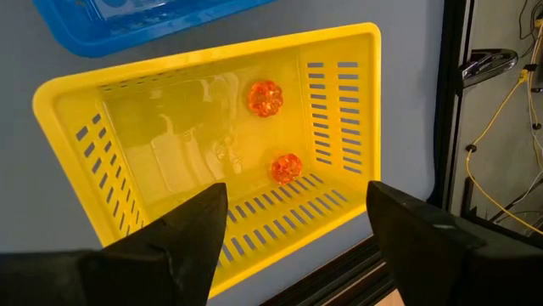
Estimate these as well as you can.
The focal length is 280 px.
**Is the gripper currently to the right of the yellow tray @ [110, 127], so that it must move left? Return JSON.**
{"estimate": true}

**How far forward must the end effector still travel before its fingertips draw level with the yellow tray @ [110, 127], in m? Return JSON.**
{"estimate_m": 0.041}

